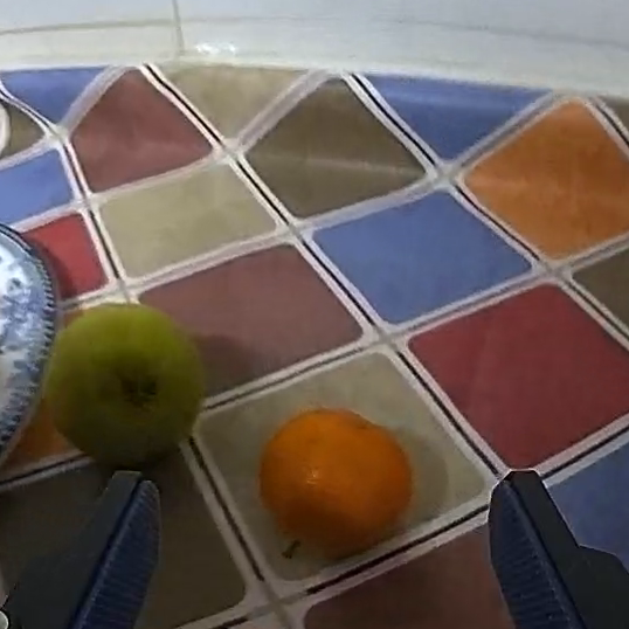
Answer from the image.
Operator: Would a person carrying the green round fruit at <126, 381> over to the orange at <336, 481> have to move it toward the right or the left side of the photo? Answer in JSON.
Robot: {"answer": "right"}
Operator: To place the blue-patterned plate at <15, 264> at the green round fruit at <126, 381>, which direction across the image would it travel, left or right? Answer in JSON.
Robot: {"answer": "right"}
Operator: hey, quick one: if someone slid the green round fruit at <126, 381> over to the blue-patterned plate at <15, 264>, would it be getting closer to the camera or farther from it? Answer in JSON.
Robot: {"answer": "farther"}
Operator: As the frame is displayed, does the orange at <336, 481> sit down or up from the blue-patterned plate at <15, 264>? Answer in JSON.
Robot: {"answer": "down"}
